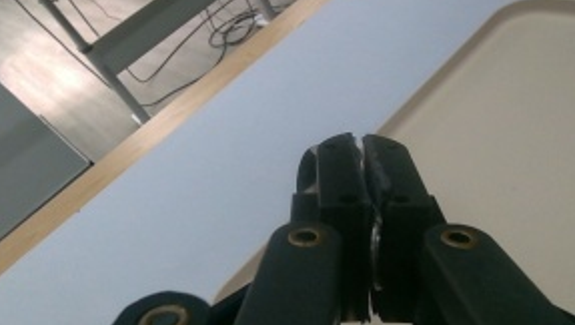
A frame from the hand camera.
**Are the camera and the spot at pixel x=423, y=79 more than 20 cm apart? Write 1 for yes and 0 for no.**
1

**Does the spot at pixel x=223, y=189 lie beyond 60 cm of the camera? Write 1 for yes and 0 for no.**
0

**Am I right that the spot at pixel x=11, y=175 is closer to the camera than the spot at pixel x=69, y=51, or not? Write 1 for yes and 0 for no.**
1

